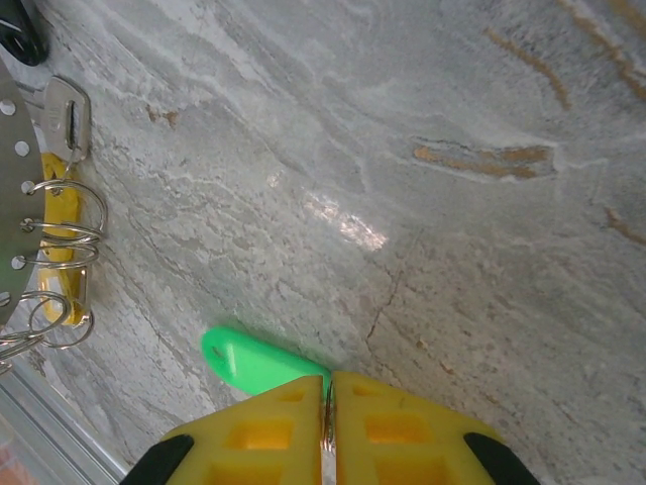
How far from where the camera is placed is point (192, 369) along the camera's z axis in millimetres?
135

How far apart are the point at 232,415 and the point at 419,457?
0.109 feet

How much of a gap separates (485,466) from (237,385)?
80 millimetres

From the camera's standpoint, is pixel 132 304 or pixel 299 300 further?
pixel 132 304

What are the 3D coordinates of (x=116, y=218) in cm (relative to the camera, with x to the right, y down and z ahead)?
(-6.8, -0.8, 12.9)

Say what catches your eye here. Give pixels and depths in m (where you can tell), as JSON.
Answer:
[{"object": "keyring", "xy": [12, 192]}, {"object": "yellow-headed key", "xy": [59, 216], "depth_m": 0.131}, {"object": "silver key", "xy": [66, 113], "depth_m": 0.124}, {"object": "green key", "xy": [252, 361], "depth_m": 0.110}]

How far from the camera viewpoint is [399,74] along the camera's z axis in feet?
0.237

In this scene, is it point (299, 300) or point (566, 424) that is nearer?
point (566, 424)

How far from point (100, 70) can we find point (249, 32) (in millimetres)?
54

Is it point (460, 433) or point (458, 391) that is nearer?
point (460, 433)

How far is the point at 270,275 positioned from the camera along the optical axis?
104mm

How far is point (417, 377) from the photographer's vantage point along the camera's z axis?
0.300 ft

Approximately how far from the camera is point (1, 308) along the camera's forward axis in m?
0.112

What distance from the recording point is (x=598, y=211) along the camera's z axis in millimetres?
64

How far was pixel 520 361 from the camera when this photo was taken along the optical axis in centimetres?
7.8

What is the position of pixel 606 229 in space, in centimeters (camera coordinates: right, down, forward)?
(4.6, -0.2, 6.4)

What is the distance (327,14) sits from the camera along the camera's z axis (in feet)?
0.247

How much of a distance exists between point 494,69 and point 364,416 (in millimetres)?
64
